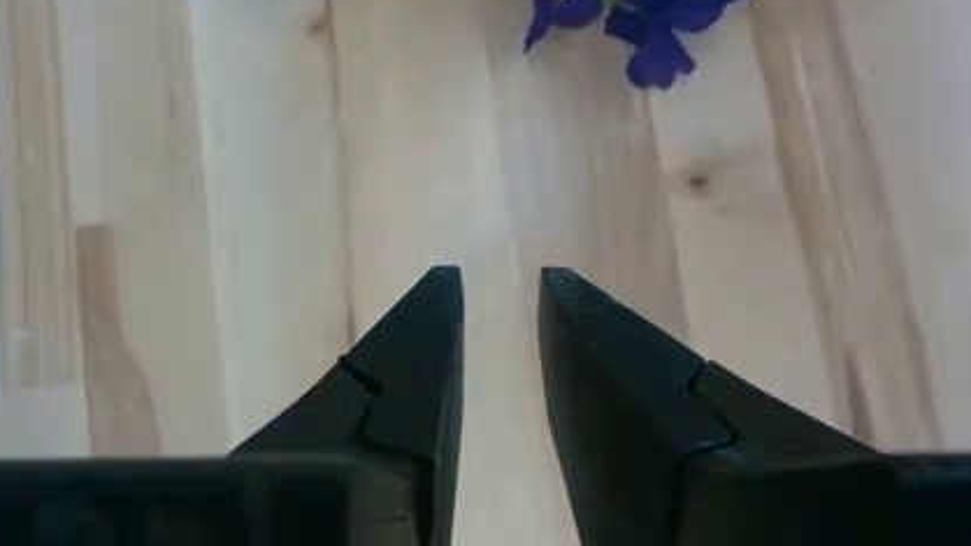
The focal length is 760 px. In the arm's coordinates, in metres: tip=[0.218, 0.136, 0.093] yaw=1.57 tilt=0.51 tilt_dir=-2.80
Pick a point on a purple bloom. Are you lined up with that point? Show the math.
Purple bloom: at (570, 1)
Where the gripper would land: (551, 288)
Offset right in the picture ≈ 0.007 m
Offset up in the picture ≈ 0.080 m
Picture right, in the arm's axes = (cos(yaw), sin(yaw)) = (cos(1.57), sin(1.57)) = (0.001, 1.000)
Picture up, in the arm's axes = (-sin(yaw), cos(yaw)) = (-1.000, 0.001)
Move = offset right × picture right + offset up × picture up = 0.007 × (0.001, 1.000) + 0.080 × (-1.000, 0.001) = (-0.080, 0.007) m
Goal = tip + move = (0.218, 0.136) + (-0.080, 0.007) = (0.138, 0.143) m
Distance to move = √((-0.080)² + 0.007²) = 0.080 m
Lined up (within 0.02 m)? 0.080 ≥ 0.02, so no
